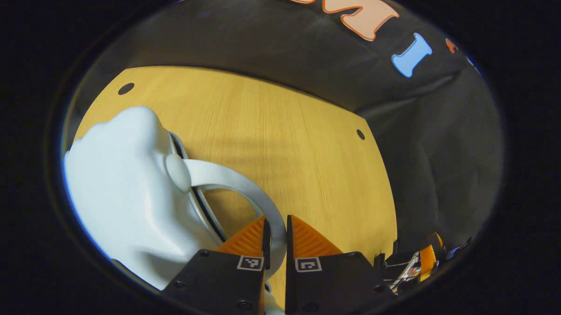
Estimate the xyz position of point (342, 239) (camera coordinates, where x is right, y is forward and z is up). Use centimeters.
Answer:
(15.5, 29.6, -23.3)

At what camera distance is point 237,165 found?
0.271 m

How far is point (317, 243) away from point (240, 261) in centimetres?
5.8

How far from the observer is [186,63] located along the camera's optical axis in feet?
0.937

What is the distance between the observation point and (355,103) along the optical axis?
0.516 m

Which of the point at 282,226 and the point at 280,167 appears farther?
the point at 280,167

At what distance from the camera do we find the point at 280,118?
1.226ft

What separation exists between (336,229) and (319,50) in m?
0.531

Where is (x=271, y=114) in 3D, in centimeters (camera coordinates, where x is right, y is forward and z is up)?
(-2.4, 36.7, 12.6)

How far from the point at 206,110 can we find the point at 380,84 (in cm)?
58.7

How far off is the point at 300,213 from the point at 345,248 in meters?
0.183

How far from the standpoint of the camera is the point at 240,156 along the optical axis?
28.2 centimetres

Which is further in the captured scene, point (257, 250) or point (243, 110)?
point (243, 110)

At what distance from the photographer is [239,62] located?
327mm

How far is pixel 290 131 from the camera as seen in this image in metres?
0.372

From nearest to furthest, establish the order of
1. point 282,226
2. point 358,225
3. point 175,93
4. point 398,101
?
point 282,226
point 175,93
point 358,225
point 398,101

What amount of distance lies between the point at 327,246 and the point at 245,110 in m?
0.343

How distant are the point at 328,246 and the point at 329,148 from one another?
359 millimetres

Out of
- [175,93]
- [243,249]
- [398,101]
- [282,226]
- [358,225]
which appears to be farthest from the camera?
[398,101]

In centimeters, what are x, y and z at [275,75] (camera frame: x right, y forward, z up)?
(-1.5, 38.8, 28.3)

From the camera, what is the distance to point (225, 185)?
128mm

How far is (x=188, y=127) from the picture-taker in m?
0.255

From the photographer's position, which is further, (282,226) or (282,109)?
(282,109)
